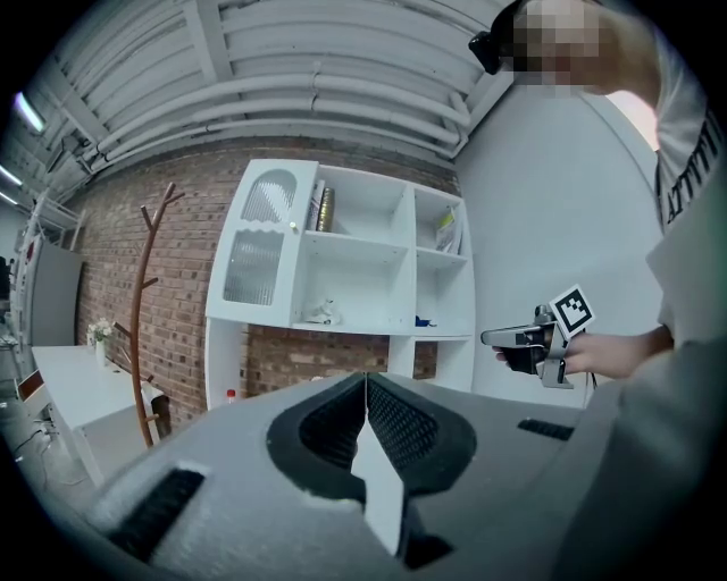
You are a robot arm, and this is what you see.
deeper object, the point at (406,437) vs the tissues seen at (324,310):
The tissues seen at (324,310).
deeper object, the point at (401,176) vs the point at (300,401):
The point at (401,176).
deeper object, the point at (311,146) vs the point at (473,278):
The point at (311,146).
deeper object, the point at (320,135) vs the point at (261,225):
The point at (320,135).
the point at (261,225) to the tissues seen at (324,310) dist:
38.4 cm.
